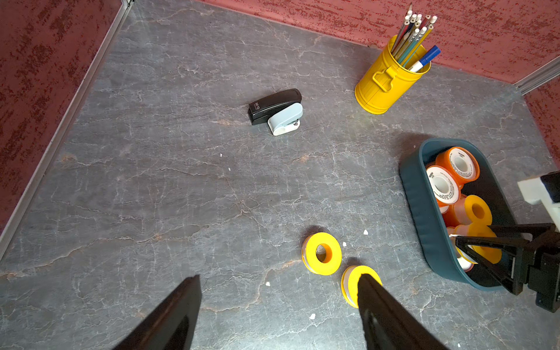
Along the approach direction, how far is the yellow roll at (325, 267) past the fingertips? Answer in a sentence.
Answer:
Only counting the approach direction, the yellow roll at (325, 267) is forward of the fingertip plane by 14 cm.
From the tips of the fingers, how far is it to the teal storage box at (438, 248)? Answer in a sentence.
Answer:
The distance separating the teal storage box from the fingertips is 36 cm.
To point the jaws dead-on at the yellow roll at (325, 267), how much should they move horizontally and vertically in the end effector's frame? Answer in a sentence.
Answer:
Aligning the claw with the yellow roll at (325, 267) in the gripper frame takes 7 cm to the right and 16 cm down.
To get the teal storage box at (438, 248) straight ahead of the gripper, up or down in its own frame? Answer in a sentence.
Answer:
In gripper coordinates, pointing straight at the teal storage box at (438, 248) requires the gripper to move down.
